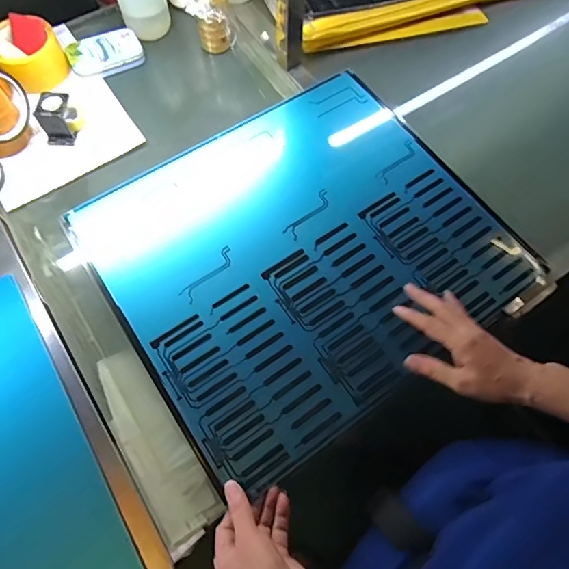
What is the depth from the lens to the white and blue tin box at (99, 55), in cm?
67.0
